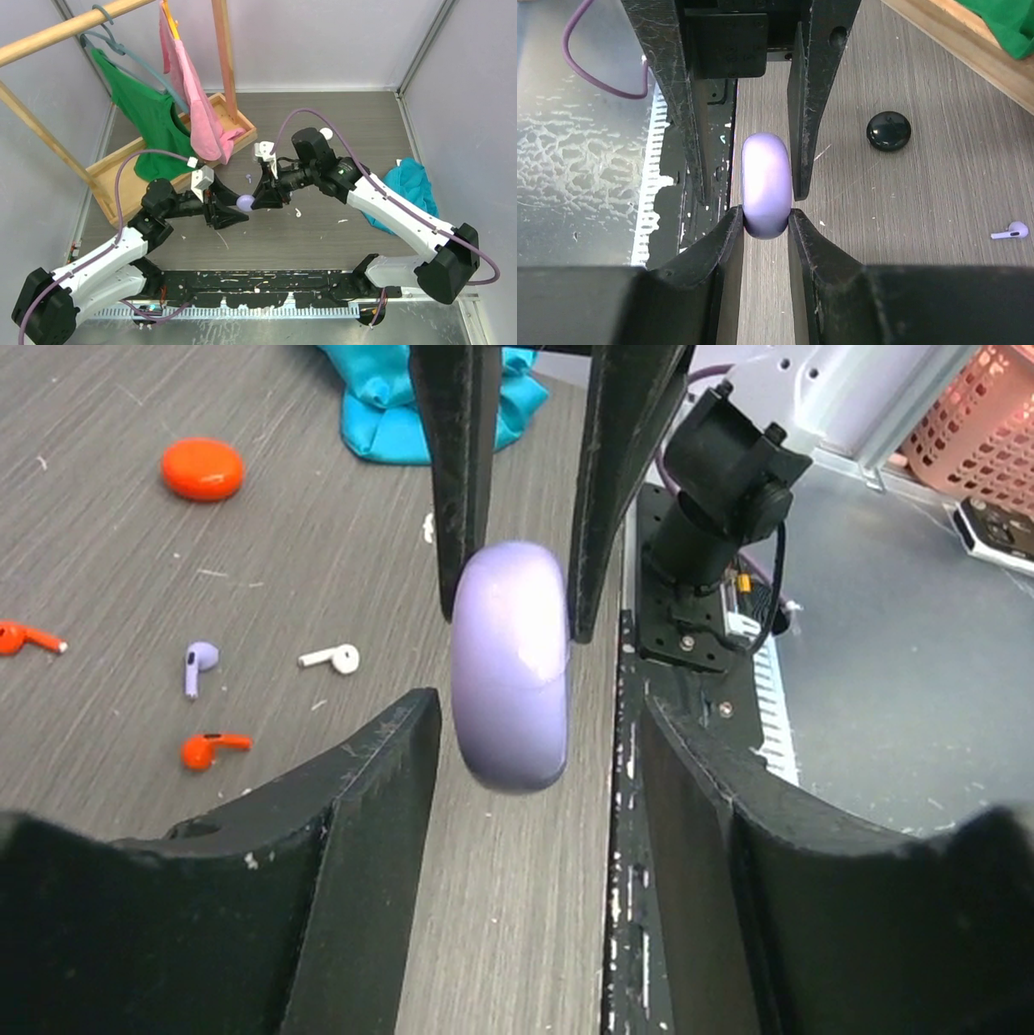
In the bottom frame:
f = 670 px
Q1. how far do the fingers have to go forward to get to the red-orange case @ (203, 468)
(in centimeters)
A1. The approach depth from the fingertips to the red-orange case @ (203, 468) is about 27.2 centimeters.

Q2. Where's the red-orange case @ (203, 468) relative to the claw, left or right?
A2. For alignment with the red-orange case @ (203, 468), the direction of travel is left.

